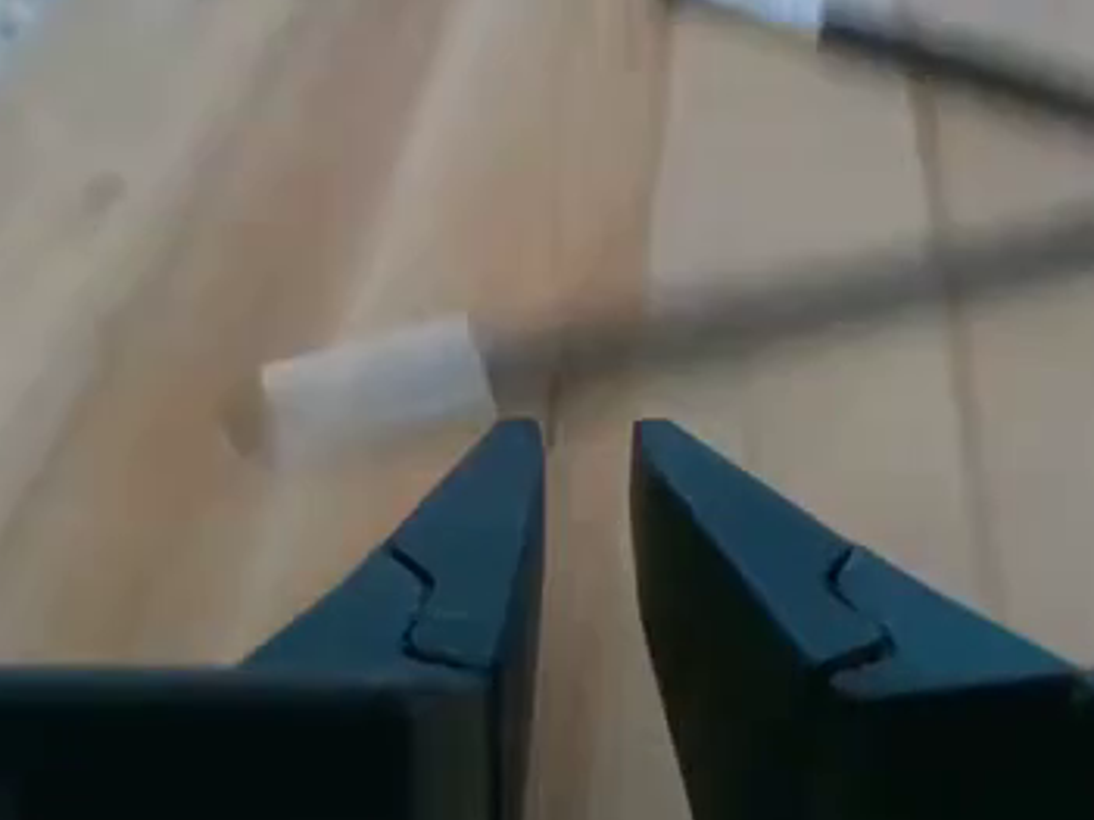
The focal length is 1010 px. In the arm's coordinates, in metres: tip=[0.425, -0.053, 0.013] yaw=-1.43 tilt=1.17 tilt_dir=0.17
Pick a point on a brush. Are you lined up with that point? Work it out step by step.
Brush: pixel (453, 372)
Going straight down, the gripper lands at: (593, 551)
Gap right in the picture ≈ -0.017 m
Gap up in the picture ≈ 0.029 m
Picture right, in the arm's axes = (cos(yaw), sin(yaw)) = (cos(-1.43), sin(-1.43)) = (0.140, -0.990)
Picture up, in the arm's axes = (-sin(yaw), cos(yaw)) = (0.990, 0.140)
Move = gap right × picture right + gap up × picture up = -0.017 × (0.140, -0.990) + 0.029 × (0.990, 0.140) = (0.026, 0.021) m
New position = tip + move = (0.425, -0.053) + (0.026, 0.021) = (0.451, -0.032) m
Distance to move = √(0.026² + 0.021²) = 0.033 m
Lined up (within 0.02 m)? 0.033 ≥ 0.02, so no
